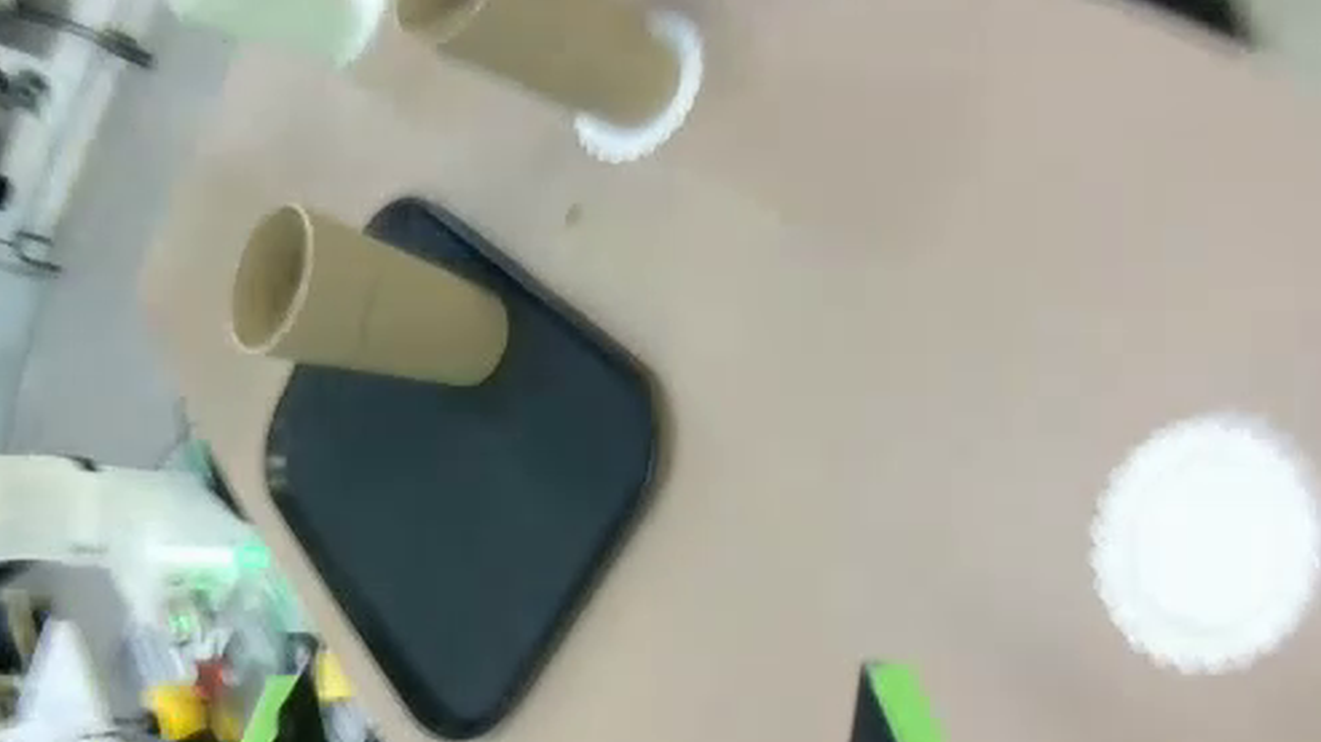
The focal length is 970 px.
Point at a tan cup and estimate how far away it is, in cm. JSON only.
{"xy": [325, 295], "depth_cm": 48.7}
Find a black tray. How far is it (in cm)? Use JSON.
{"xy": [462, 515], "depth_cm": 59.7}
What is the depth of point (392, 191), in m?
0.711
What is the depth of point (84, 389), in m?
3.367
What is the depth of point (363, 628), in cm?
63.2
